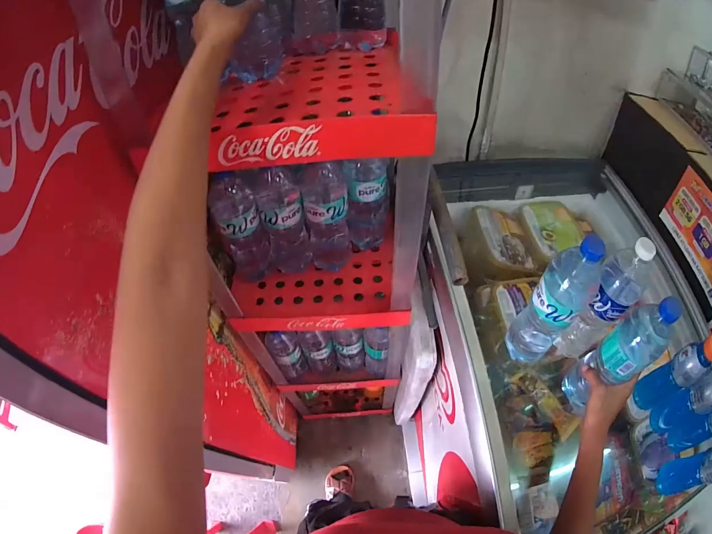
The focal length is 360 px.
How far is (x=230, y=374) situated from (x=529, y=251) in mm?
755

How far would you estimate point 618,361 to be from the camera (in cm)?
35.2

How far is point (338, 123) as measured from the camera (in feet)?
1.171

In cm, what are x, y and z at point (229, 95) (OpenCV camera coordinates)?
(-17.5, -23.8, 42.7)

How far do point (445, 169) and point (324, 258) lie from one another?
0.438 metres

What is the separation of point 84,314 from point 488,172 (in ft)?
3.093

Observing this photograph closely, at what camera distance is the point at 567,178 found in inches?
34.64

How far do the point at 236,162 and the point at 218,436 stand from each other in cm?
51.6

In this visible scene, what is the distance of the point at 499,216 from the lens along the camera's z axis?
892 millimetres

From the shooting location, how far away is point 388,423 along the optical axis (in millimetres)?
1281

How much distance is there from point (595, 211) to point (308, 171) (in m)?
0.900

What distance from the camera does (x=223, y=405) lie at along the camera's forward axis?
0.625m

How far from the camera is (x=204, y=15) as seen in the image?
278 millimetres

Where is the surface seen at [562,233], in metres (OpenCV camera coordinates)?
(0.564, -0.086, 0.843)

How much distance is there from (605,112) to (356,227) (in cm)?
78.7

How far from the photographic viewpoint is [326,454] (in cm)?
124.5

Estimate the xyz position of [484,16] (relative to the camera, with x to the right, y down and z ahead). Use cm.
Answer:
(25.1, -47.6, 51.9)

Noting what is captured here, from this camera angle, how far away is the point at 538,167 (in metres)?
0.873
